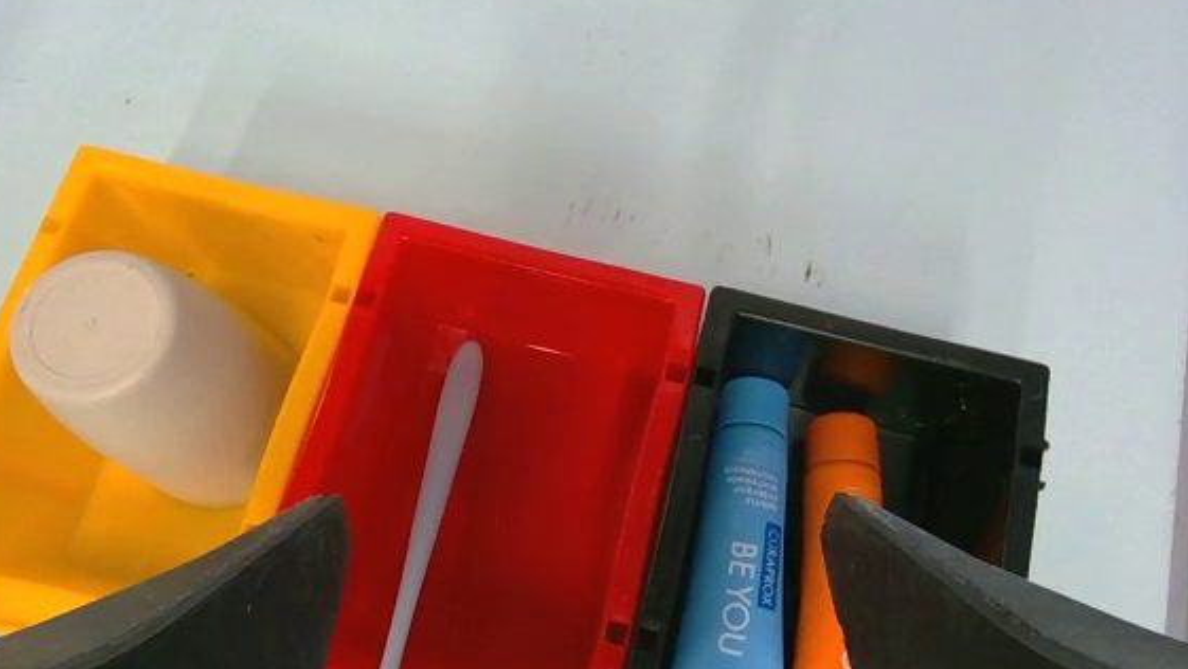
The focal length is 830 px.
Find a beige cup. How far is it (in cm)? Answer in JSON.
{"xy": [147, 371], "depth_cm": 25.5}
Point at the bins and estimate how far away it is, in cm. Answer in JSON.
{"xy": [583, 511], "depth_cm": 34.6}
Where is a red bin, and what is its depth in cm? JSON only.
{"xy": [581, 394], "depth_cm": 35.9}
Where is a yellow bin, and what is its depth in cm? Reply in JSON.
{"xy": [30, 521], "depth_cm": 31.6}
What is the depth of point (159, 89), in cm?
40.7
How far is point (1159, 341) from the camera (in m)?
0.369
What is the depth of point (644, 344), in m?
0.327
